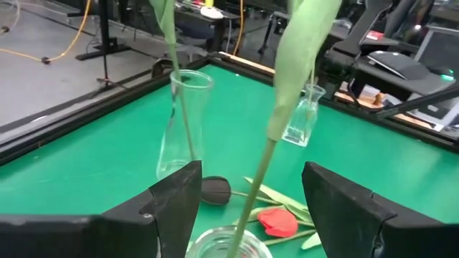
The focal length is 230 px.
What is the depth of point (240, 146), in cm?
40.3
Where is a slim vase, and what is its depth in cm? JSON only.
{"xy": [298, 129], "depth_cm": 44.3}
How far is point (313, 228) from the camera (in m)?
0.29
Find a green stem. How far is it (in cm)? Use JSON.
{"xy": [263, 199], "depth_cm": 30.4}
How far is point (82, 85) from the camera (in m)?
2.02
